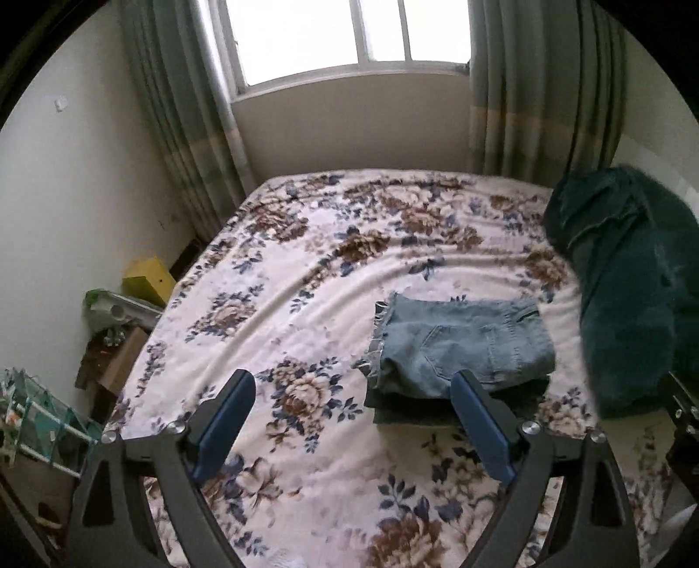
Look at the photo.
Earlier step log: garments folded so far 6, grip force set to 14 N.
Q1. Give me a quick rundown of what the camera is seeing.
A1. A bed with a floral cover sits under a bright window with grey curtains on both sides. Folded denim lies on the bed, with a heap of dark blue fabric along the right edge. Gripper fingers with blue pads show at the bottom, and there's some clutter on the floor at left, including a yellow box.

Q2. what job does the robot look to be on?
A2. Folding and stacking denim clothes

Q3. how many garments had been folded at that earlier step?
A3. 6 garments had been folded by then.

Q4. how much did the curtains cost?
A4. Can't tell from a photo.

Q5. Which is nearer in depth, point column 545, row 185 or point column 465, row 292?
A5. Point column 465, row 292.

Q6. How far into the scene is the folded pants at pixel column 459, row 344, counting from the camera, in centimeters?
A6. 44 cm.

